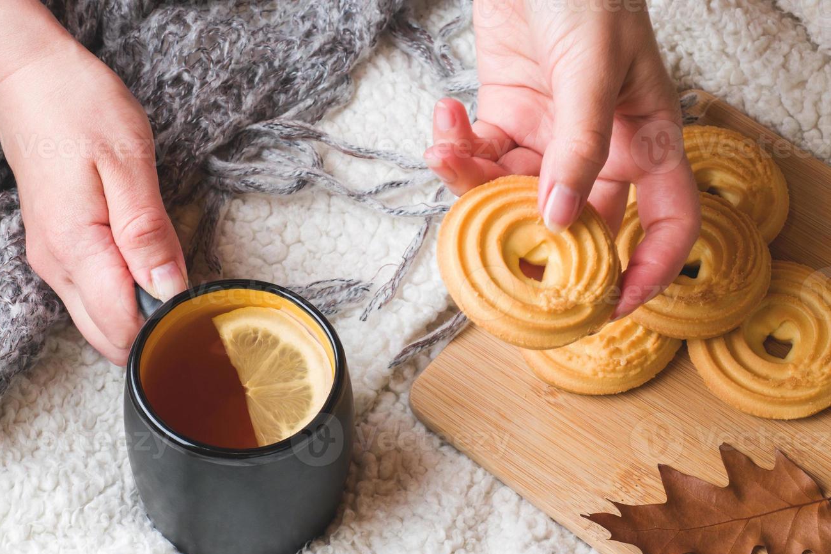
The lemon slice lies at roughly 52.1 cm from the camera.
The depth of the mug rim is 48.6 cm.
From the viewpoint of this photo, the black ceramic mug is 49.7 cm away.
From the lens, the spot at (566,260) is about 50.6 cm away.
The swirled cookie at (525,244) lies at roughly 51.5 cm from the camera.
The distance separating the black ceramic mug at (239,480) and the mug rim at (226,451) is roughly 1.7 cm.
The camera is separated from the spot at (697,47) by 67.2 cm.
